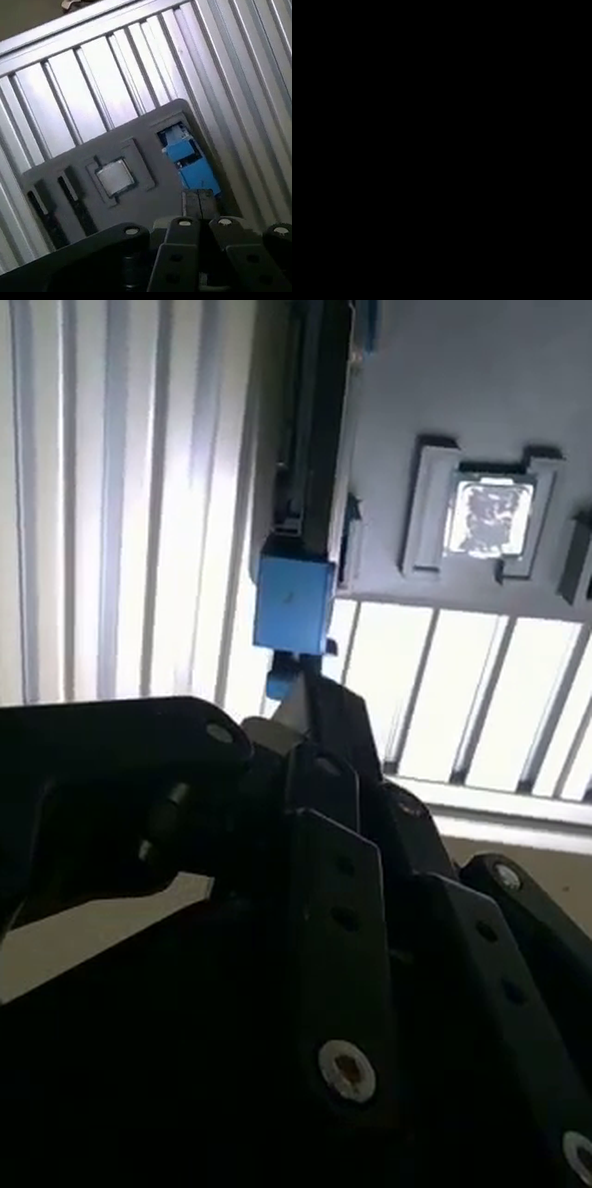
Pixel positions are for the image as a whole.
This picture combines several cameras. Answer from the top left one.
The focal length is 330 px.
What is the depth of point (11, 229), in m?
0.37
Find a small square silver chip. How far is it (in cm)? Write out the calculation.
Pixel: (116, 177)
Opposite edges: (101, 185), (128, 170)
Size in pixels = sqrt((128 - 101)**2 + (185 - 170)**2) = 31 px
Physical size ~ 3.4 cm
Distance from the camera = focal length * physical size / size in pixels = 330 * 3.4 / 31 = 36.2 cm
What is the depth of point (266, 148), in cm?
37.7
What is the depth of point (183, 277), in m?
0.08
